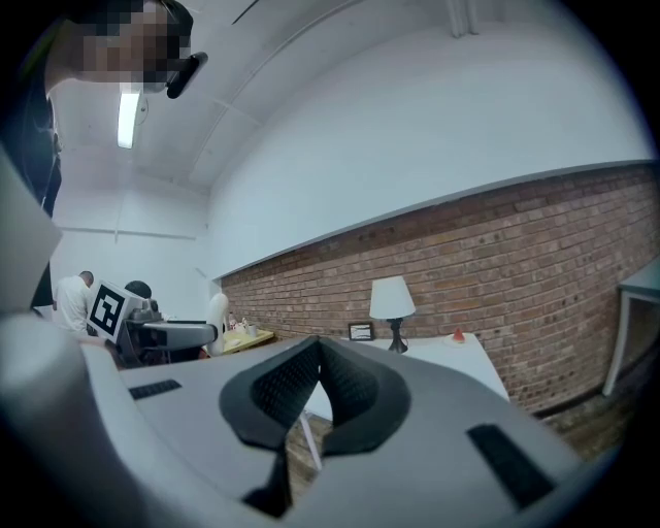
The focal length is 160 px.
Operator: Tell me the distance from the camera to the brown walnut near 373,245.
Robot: not visible
Operator: Kindly provide the distance between pixel 296,274 and pixel 382,268.
Robot: 26.2in
